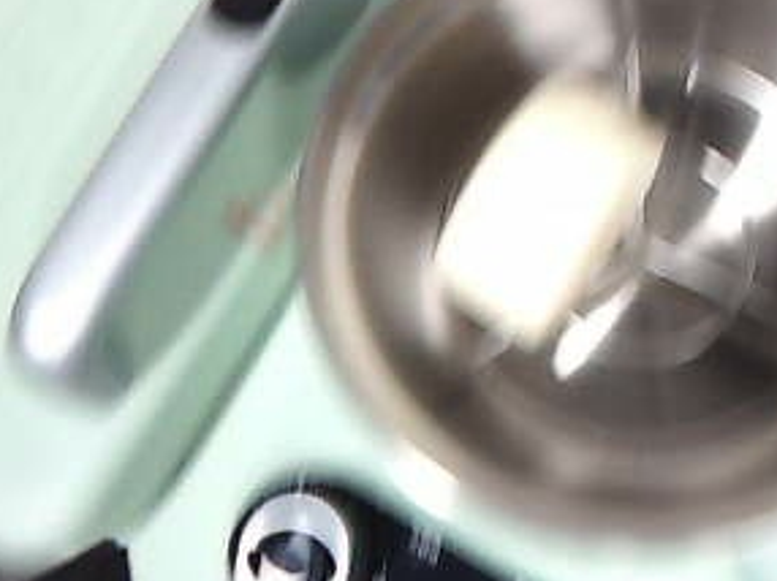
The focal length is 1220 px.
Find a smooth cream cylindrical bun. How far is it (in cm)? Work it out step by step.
Pixel: (561, 180)
Endpoints: (471, 316), (619, 94)
Size in the image = √((619 − 471)² + (316 − 94)²) = 267 px
Real size ≈ 6.6 cm
Depth = focal length × real size ÷ size in the image = 1220 × 6.6 ÷ 267 = 30.2 cm
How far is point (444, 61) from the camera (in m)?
0.290
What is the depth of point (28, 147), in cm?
34.1
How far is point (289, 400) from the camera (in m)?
0.358
